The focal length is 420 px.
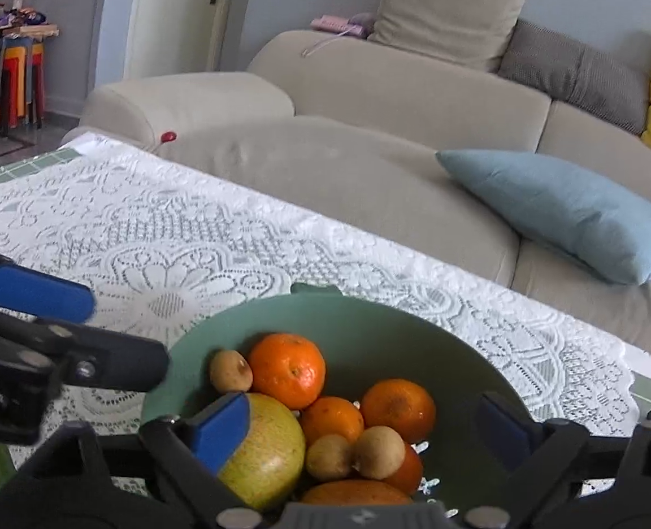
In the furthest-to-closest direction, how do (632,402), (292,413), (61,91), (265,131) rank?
1. (61,91)
2. (265,131)
3. (632,402)
4. (292,413)

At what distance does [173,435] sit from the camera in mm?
84

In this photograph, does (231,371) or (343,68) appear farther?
(343,68)

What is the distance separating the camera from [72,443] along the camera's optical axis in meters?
0.070

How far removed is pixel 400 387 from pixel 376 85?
1152mm

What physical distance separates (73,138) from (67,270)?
2.137ft

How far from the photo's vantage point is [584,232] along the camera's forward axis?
56.3 cm

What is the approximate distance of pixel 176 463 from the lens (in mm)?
71

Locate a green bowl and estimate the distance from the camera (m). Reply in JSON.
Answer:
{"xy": [404, 329], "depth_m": 0.261}

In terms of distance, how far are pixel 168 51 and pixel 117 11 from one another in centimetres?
58.4

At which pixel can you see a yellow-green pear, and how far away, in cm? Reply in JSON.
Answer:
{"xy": [269, 450], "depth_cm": 18.6}

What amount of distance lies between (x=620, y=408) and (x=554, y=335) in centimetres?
11.8

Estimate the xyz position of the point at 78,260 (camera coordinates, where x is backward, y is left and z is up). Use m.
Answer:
(-0.389, 0.258, 0.008)

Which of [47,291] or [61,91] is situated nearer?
[47,291]

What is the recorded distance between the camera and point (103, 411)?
247mm

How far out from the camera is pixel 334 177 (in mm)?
712

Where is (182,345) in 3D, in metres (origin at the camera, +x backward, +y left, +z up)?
(-0.209, 0.075, -0.041)

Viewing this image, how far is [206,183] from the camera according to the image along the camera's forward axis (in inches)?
24.21

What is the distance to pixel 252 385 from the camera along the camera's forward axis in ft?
0.753
